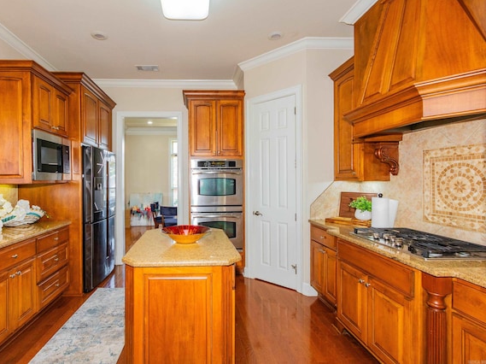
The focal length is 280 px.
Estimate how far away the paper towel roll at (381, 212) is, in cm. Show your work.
Endpoints: (380, 197), (380, 228)
Actual span ≈ 27.0 cm
Span in the image = 228 - 197 = 31 px
Depth = focal length * actual span / span in the image = 280 * 27.0 / 31 = 243.9 cm
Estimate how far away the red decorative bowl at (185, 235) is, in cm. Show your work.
Endpoints: (162, 229), (209, 229)
Actual span ≈ 35.7 cm
Span in the image = 209 - 162 = 47 px
Depth = focal length * actual span / span in the image = 280 * 35.7 / 47 = 212.7 cm
